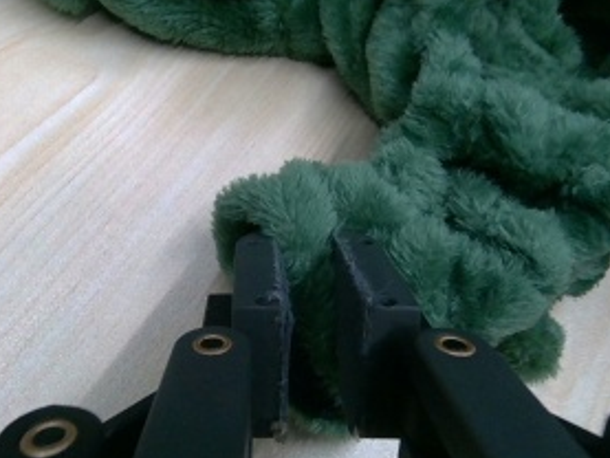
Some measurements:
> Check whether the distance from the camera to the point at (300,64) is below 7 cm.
no
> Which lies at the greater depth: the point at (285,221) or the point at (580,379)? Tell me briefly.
Looks like the point at (580,379).
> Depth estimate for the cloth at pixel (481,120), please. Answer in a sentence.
Its depth is about 10.6 cm.
